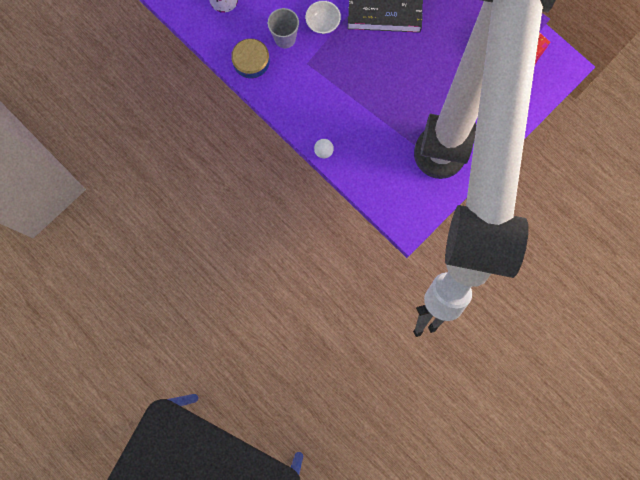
- Which object lies further away from the lens, the ball at pixel (323, 148) or the spot at (240, 198)?
- the spot at (240, 198)
- Tell me how far into the scene the can at pixel (250, 58) sits, measured from the camera.
- 1.57 m
- How far off is the bowl at pixel (323, 17) from whoever took this picture?
- 1.62 m
- If I'm looking through this camera, how far away is the cup at pixel (283, 27)?
- 1.61 m
- In this picture, how far from the camera is the spot at (618, 207)?
- 2.34 m
- Report the depth value at the spot at (200, 74).
- 2.44 m
- closer to camera: the spot at (46, 120) or the spot at (274, 28)?
- the spot at (274, 28)
